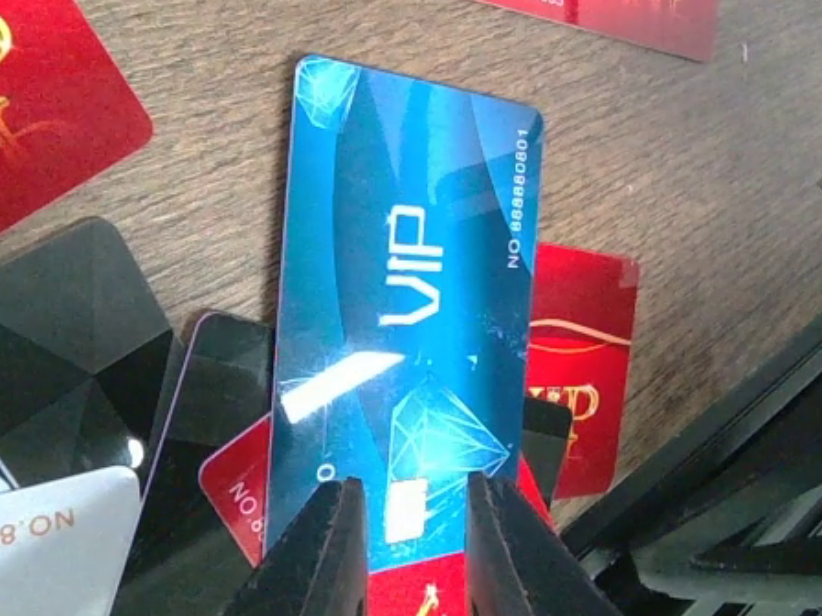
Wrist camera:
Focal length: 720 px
Sideways direction for the red credit card at (586, 290) to reach alignment with the gripper, in image terms: left.
camera-frame move from the red credit card at (586, 290) to the dark grey VIP card at (21, 380): 8.8 cm left, 0.9 cm down and 6.2 cm back
camera-frame move from the blue VIP card at (411, 171) to the red credit card at (586, 290): 3.7 cm right, 2.2 cm down and 3.0 cm forward
